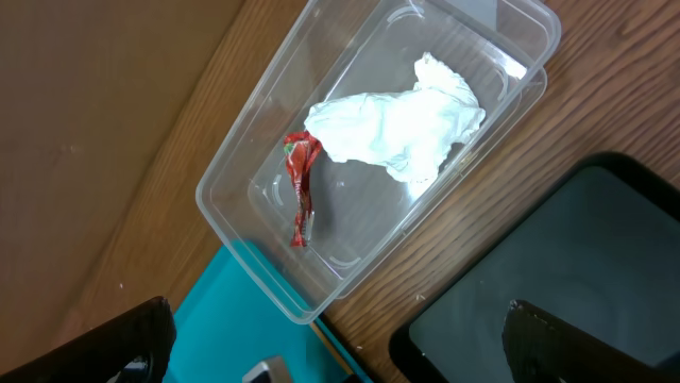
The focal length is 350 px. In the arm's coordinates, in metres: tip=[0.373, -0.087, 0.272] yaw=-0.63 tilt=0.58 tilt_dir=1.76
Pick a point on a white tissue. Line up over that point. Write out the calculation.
White tissue: pixel (393, 131)
Going straight down, the gripper lands at: (457, 213)
Error right in the picture ≈ -0.058 m
Error up in the picture ≈ 0.081 m
Picture right, in the arm's axes = (cos(yaw), sin(yaw)) = (cos(-0.63), sin(-0.63)) = (0.808, -0.589)
Picture up, in the arm's axes = (-sin(yaw), cos(yaw)) = (0.589, 0.808)
Move = error right · picture right + error up · picture up = -0.058 · (0.808, -0.589) + 0.081 · (0.589, 0.808) = (0.001, 0.100) m
Goal = tip + move = (0.373, -0.087) + (0.001, 0.100) = (0.374, 0.013) m
Length of the move = √(0.001² + 0.100²) = 0.100 m
Lined up before moving (within 0.02 m)? 0.100 ≥ 0.02, so no
